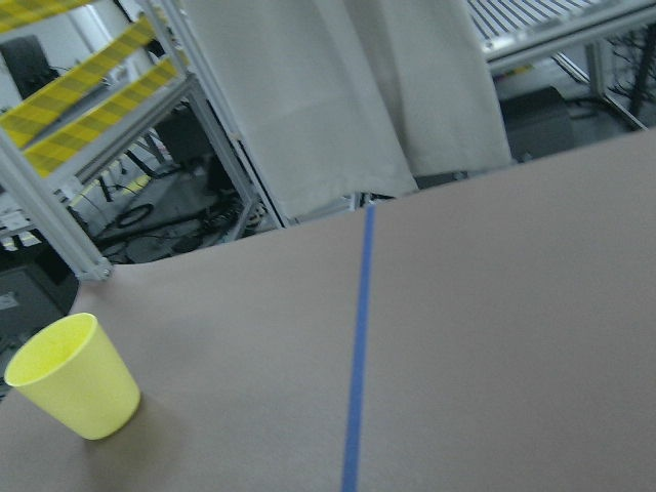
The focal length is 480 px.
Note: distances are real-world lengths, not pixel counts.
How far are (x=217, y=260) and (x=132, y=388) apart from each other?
0.214m

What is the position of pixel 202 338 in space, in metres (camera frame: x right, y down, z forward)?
(-0.130, 0.094, 0.492)

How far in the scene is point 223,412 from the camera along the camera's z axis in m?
0.392

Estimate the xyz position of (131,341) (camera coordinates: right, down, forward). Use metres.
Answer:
(-0.221, 0.106, 0.534)

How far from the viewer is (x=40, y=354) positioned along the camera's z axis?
42.5 centimetres

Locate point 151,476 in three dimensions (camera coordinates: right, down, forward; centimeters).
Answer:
(-13.6, 17.5, 36.4)

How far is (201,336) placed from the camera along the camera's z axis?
49.5 cm

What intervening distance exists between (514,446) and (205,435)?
9.13 inches

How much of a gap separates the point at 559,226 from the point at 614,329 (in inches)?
5.43

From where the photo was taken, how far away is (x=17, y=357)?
41.3cm

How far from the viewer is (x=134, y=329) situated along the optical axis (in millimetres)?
555

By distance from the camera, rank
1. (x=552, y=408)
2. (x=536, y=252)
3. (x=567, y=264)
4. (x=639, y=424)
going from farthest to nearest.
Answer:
(x=536, y=252) → (x=567, y=264) → (x=552, y=408) → (x=639, y=424)

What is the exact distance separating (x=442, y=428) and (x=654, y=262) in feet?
0.679

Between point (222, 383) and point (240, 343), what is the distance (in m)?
0.049

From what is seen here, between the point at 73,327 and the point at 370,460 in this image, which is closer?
the point at 370,460

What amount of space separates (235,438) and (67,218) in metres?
0.420

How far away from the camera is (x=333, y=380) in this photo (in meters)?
0.376

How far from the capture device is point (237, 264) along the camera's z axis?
591 mm

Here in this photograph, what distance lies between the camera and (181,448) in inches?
14.77

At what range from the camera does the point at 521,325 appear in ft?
1.159

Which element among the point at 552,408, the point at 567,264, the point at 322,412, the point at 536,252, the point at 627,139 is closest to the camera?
the point at 552,408

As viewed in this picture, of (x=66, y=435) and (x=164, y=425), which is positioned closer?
(x=164, y=425)

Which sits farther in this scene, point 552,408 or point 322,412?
point 322,412
